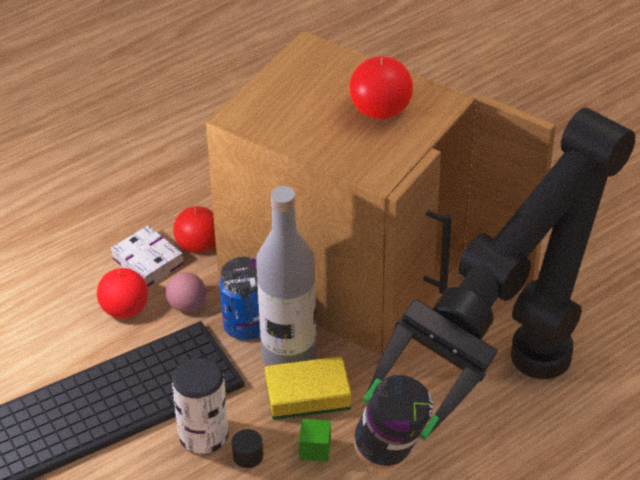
What is the distance between the camera and pixel x=110, y=268? I need it in m. Round it. Pixel x=110, y=268 sits about 2.3 meters away.
I want to know how far the keyboard at x=101, y=404 is from the jar at x=392, y=421. I need it in m. Round it. Around 0.5 meters, point to point.
Give me the depth of the jar at x=392, y=421. I need it in m. Round it. 1.8 meters, roughly.
What distance is the keyboard at x=101, y=404 from the camera at? I need it in m. Round it. Its depth is about 2.1 meters.
please estimate depth for the bottle at x=286, y=287
I need it in m. Round it. About 2.0 meters.
Camera distance of pixel x=86, y=387? I need it in m. Round it. It's roughly 2.1 meters from the lens.
